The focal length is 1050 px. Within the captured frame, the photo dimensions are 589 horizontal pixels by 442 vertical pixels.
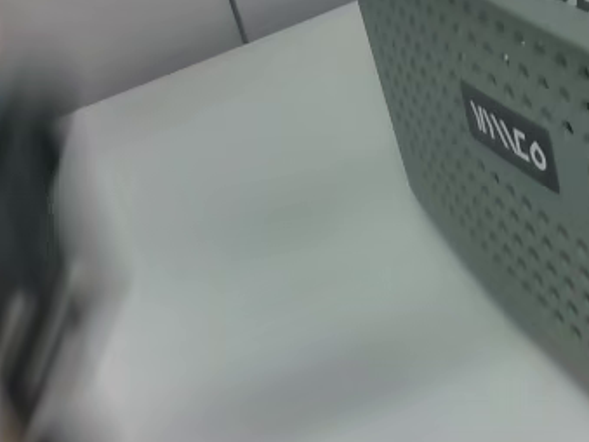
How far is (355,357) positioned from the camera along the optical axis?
0.413 meters

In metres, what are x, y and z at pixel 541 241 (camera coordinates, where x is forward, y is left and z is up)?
(0.331, -0.078, -0.006)

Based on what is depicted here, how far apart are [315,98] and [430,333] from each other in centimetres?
22.4

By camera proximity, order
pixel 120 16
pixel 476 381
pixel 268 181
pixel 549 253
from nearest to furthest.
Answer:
pixel 549 253
pixel 476 381
pixel 268 181
pixel 120 16

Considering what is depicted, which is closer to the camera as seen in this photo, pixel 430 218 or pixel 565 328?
pixel 565 328

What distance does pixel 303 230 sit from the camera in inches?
19.47

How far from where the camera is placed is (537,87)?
28.6 cm

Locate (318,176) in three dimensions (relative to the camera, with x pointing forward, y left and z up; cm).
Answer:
(52.9, -1.2, 2.2)

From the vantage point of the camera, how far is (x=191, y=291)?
481 millimetres

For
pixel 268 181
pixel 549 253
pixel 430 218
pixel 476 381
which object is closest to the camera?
pixel 549 253

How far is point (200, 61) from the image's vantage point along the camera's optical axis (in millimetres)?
712

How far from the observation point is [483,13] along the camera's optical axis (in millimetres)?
299

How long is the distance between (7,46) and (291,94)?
18.9 cm

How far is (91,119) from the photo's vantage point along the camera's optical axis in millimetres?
658

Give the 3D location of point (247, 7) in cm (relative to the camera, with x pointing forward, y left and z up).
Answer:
(70.5, 3.1, 14.1)

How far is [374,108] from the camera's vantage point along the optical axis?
570 millimetres

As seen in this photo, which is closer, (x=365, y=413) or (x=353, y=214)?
(x=365, y=413)

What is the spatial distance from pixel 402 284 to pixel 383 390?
0.203ft

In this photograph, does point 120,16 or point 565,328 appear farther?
point 120,16

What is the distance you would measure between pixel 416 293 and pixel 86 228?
0.653 ft

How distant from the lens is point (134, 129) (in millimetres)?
631

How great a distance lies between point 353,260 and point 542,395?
12.3cm
